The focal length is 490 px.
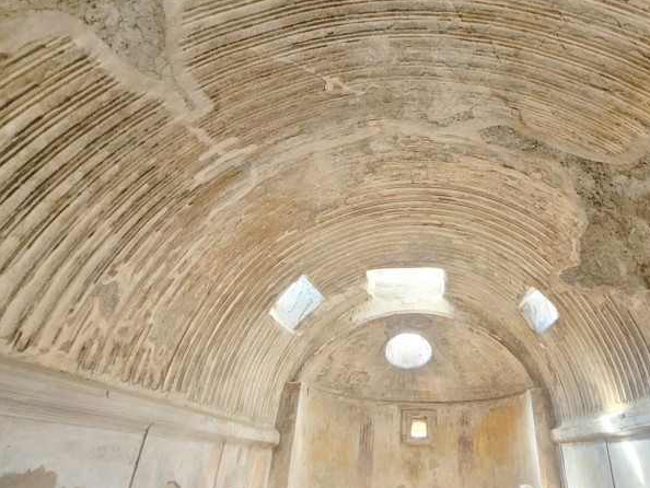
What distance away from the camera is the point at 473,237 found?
7.27m

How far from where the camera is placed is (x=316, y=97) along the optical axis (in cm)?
452

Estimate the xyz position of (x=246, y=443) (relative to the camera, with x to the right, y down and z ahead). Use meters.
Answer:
(-1.25, 3.49, 9.36)

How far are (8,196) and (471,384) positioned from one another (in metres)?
11.6

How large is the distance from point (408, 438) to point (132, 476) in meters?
8.91

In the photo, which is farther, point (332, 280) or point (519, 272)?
point (332, 280)

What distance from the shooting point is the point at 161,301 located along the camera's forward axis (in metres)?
6.02

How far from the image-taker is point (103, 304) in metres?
5.17

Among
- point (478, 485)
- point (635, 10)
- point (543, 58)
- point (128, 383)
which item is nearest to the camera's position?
point (635, 10)

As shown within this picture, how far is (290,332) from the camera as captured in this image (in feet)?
31.2

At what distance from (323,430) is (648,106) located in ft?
35.8

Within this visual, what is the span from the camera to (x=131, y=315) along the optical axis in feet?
18.6

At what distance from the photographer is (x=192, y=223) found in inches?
220

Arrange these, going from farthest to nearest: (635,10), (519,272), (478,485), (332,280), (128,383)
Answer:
(478,485) > (332,280) > (519,272) > (128,383) > (635,10)

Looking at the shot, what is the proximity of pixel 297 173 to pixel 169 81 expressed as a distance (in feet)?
6.91

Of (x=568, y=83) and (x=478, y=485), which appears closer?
(x=568, y=83)

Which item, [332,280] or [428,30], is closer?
[428,30]

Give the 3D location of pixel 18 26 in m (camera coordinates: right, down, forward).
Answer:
(-1.79, -1.32, 3.25)

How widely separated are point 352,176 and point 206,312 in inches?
105

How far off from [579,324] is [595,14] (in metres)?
5.05

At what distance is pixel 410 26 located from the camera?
366 centimetres

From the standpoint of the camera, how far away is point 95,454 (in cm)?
554

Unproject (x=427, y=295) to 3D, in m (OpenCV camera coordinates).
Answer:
(2.33, 1.14, 10.66)
